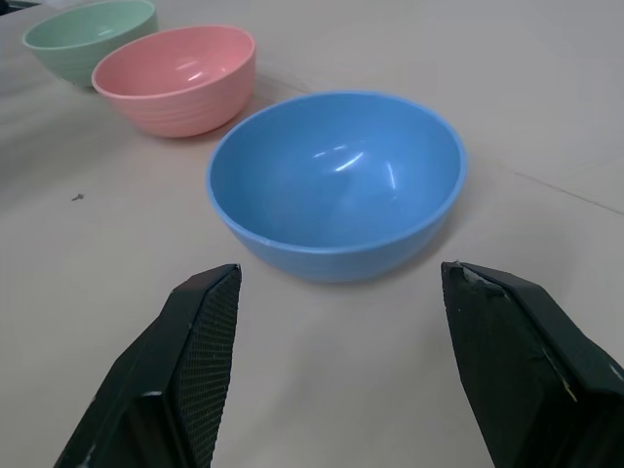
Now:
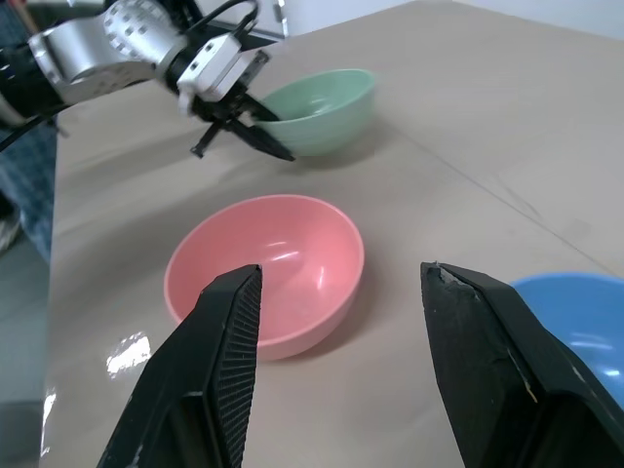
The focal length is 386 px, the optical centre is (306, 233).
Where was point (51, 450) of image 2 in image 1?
out of view
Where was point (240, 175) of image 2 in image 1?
[31, 127]
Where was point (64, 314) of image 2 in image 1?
out of view
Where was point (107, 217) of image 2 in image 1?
out of view
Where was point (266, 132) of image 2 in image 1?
moved
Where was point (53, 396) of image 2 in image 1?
out of view
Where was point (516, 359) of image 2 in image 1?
on the gripper
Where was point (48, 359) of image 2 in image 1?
out of view
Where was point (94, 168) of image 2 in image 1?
out of view
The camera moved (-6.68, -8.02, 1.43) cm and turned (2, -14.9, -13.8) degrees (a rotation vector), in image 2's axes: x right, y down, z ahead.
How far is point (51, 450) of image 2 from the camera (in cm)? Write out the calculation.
Same point in image 1: out of view, so can't triangulate
Depth ≈ 24.2 cm
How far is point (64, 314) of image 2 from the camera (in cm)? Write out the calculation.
Same point in image 1: out of view, so can't triangulate
Depth ≈ 32.2 cm
